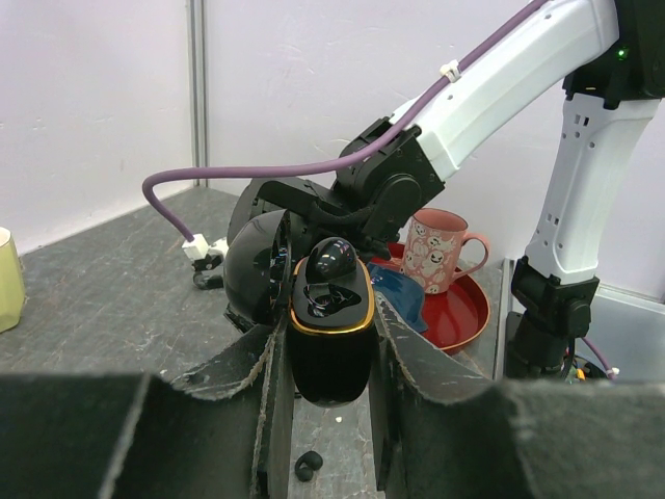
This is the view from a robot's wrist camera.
<question>What is the distance between the camera and pixel (495, 164) (inches)?</question>
<answer>29.7 inches</answer>
<question>Between pixel (260, 88) and pixel (379, 300), which is further from where the shot was taken?</question>
<answer>pixel (260, 88)</answer>
<question>How much farther into the scene does pixel (527, 153) lie than pixel (535, 309) (inches)?</question>
<answer>9.7 inches</answer>
<question>How far off is pixel (455, 352) from whoever took this picture (inches)?</question>
<answer>21.2 inches</answer>
